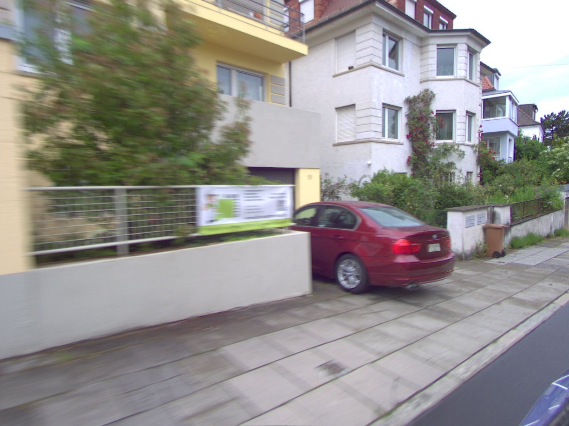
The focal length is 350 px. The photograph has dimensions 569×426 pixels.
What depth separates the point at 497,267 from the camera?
27.4ft

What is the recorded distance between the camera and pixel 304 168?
10.1 meters

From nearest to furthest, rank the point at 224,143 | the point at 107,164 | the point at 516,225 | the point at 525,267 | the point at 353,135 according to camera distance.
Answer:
the point at 107,164 → the point at 224,143 → the point at 525,267 → the point at 516,225 → the point at 353,135

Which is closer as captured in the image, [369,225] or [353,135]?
[369,225]

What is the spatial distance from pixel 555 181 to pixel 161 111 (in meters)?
21.3

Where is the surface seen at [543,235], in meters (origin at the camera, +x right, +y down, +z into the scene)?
(10.38, 0.85, 14.30)

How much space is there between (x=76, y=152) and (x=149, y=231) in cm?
136

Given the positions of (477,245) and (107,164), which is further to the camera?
(477,245)

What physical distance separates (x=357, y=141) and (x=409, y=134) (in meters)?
3.16

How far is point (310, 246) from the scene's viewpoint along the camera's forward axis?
6324mm

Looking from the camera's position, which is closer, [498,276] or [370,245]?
[370,245]

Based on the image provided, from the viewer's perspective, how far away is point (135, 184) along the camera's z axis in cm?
449

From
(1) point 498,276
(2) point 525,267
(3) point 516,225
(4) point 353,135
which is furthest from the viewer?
(4) point 353,135

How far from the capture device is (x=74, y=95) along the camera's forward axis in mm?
3387

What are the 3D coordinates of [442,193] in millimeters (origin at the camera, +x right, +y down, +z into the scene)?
(5674, -669, 12802)

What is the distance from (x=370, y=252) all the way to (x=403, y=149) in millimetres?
12505

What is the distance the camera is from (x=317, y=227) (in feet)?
20.4

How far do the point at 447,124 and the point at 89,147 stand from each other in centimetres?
1710

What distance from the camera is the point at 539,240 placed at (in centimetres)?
1327

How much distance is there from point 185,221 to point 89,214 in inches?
42.5

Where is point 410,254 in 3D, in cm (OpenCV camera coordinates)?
(178, 56, 503)

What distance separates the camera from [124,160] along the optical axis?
12.7ft

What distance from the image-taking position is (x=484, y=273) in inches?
302
